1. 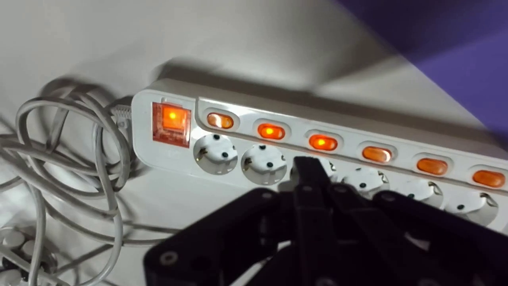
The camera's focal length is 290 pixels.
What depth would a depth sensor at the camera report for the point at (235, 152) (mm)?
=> Looks like 255 mm.
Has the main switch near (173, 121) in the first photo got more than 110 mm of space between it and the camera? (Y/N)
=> Y
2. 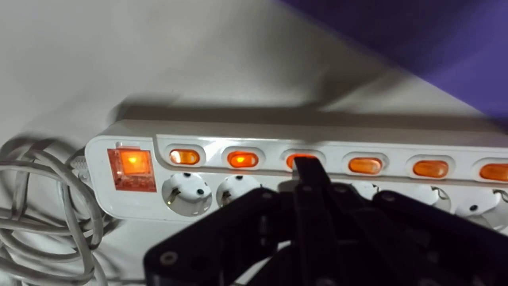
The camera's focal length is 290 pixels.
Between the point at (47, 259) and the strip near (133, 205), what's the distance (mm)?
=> Just about 142 mm.
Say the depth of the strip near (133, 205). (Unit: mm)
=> 227 mm or so.
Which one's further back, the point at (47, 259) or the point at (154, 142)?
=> The point at (47, 259) sits farther back.
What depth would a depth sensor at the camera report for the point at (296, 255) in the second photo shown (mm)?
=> Somewhere near 89 mm.
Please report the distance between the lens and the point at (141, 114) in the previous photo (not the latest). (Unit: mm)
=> Depth: 239 mm.
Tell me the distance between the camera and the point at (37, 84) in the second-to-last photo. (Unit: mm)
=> About 288 mm.
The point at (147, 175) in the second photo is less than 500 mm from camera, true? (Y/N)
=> Y
